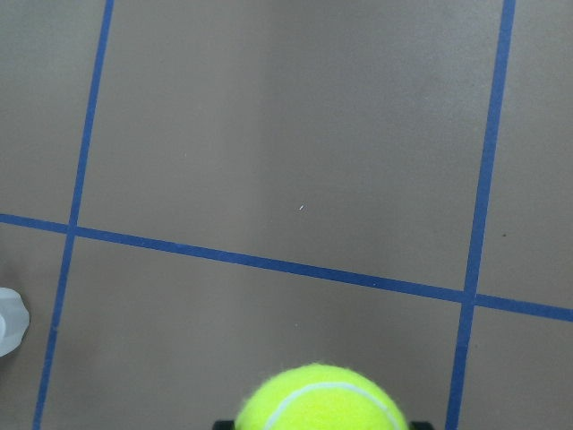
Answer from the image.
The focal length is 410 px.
Who's farther from the camera here, the spot at pixel (502,41) or the spot at pixel (81,174)?
the spot at pixel (81,174)

What distance is the spot at pixel (336,370) from the camera at?
~14.9 cm

From the camera, how far is the spot at pixel (345,338)?
~36.8 cm

the camera and the spot at pixel (414,236) more than 20 cm apart?
yes

How far from the camera would you say the spot at pixel (294,365) is?
~37.5 cm

Is the spot at pixel (209,148) less than 19 cm from the camera?
no

